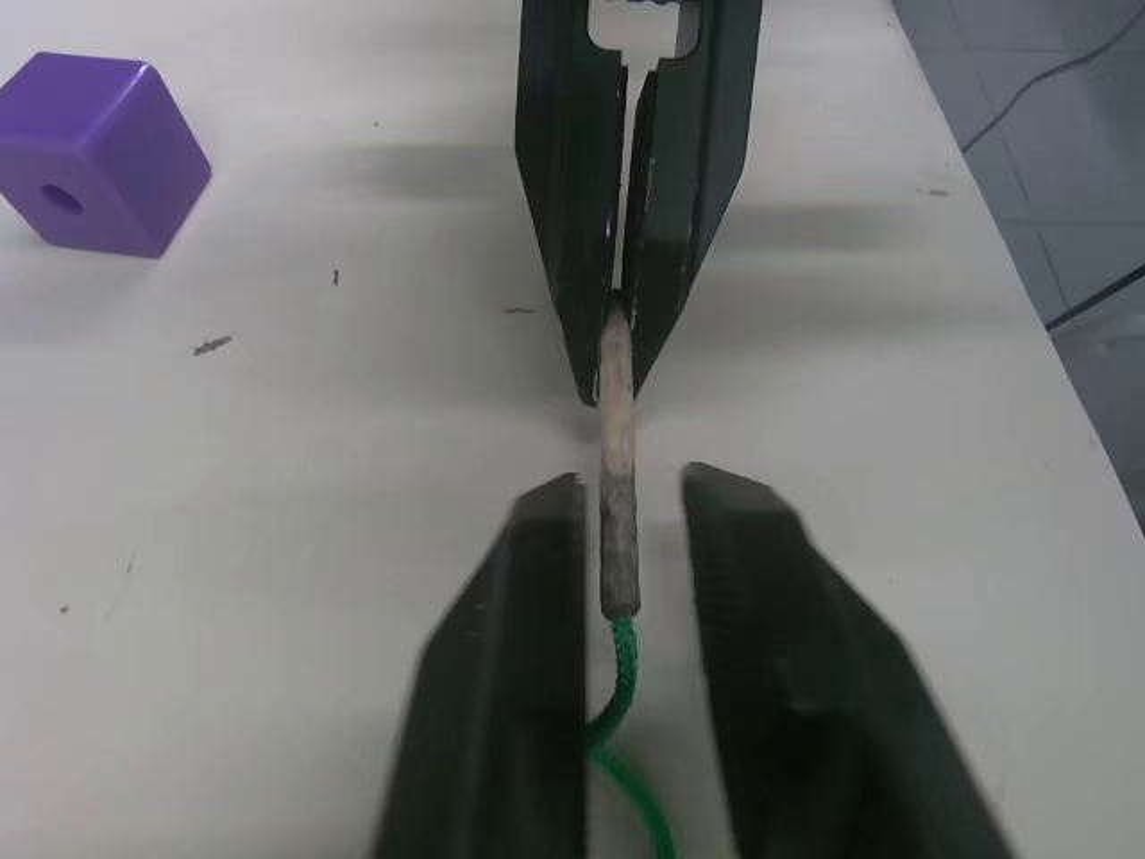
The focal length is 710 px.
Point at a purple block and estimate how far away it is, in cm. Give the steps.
Pixel: (104, 169)
Endpoints: (95, 250), (111, 59)
Size in pixels = sqrt((111 - 95)^2 + (250 - 59)^2) = 192 px
True size ≈ 3.9 cm
Distance = focal length * true size / size in pixels = 710 * 3.9 / 192 = 14.4 cm
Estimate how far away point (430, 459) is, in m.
0.122
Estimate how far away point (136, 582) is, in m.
0.112
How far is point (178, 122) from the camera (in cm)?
15.2
